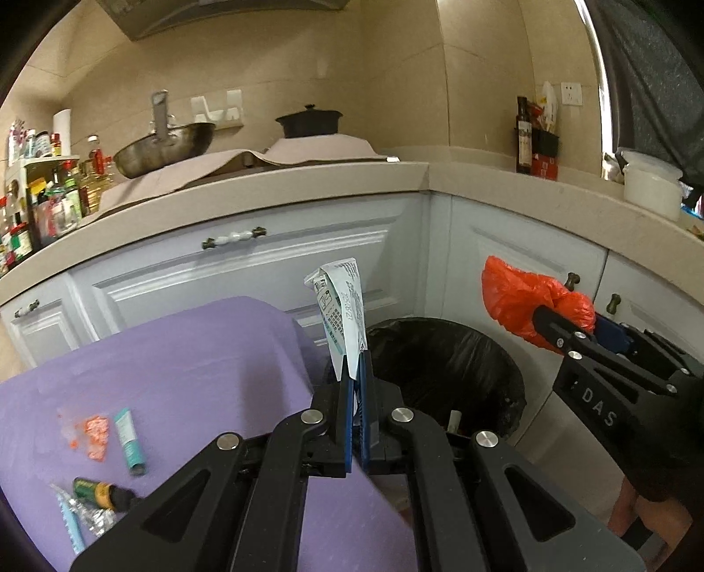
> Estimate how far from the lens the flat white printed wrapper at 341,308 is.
12.3 cm
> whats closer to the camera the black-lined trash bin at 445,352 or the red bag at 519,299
the red bag
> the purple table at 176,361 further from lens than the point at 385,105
no
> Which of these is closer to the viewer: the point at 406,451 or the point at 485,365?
the point at 406,451
